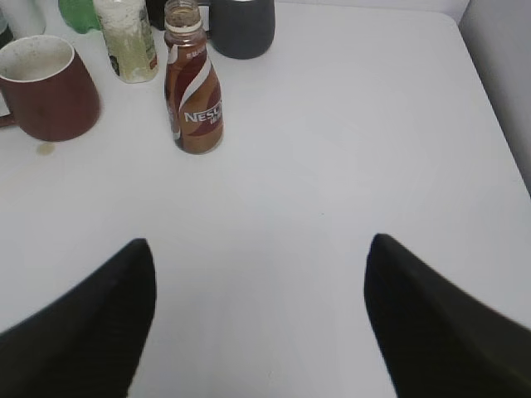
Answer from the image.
the coffee bottle at column 192, row 90 left or right of hand = left
the cup at column 46, row 84 from gripper fingertips = 36.0 cm
forward TCP travel left to the coffee bottle at column 192, row 90 = 28.2 cm
